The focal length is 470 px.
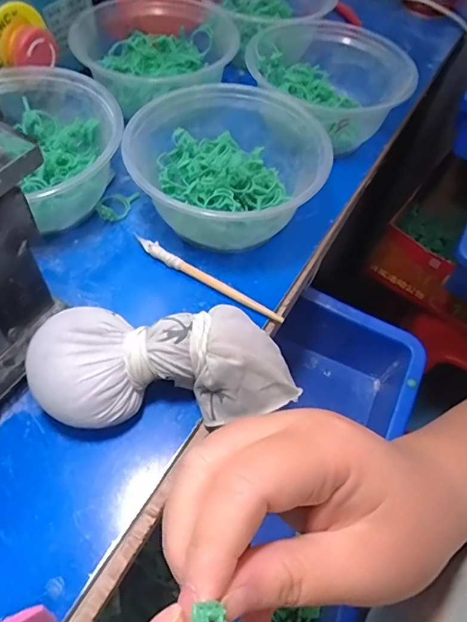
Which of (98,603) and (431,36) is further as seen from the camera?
(431,36)

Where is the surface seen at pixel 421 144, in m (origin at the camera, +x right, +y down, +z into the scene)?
(0.306, -0.272, 0.761)

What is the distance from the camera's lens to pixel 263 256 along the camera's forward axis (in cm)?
33.5

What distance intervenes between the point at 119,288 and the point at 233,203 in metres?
0.09

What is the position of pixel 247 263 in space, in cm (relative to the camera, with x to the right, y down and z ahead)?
(1.0, -3.3, 32.9)

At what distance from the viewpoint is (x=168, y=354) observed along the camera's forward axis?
0.24m

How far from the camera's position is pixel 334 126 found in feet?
1.18

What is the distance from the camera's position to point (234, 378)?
0.818 feet

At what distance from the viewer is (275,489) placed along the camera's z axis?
13.7 cm

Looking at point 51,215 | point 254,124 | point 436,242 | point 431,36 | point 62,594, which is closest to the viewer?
point 62,594

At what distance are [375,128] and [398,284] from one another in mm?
324

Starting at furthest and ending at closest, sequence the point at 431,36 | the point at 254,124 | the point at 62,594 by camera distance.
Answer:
the point at 431,36 → the point at 254,124 → the point at 62,594

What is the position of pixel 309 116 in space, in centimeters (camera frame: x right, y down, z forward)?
(5.4, -13.9, 33.3)

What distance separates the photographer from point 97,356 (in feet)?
0.78

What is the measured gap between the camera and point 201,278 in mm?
318

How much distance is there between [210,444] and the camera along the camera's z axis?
0.16 meters

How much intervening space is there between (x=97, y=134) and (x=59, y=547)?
27.3 cm

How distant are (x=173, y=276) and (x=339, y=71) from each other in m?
0.27

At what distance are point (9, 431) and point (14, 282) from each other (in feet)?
0.27

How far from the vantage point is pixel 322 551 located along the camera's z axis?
0.486 ft

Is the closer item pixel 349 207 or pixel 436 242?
pixel 349 207

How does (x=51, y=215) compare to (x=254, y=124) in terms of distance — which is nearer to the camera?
(x=51, y=215)

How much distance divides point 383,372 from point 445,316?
0.29 meters
